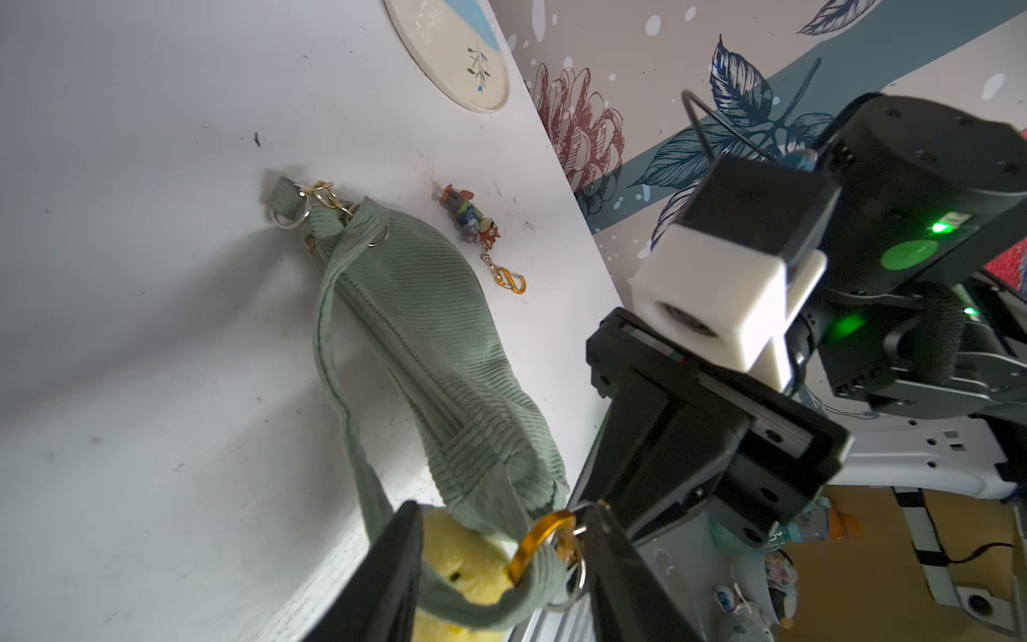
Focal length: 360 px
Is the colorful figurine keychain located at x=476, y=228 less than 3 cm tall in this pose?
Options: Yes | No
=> Yes
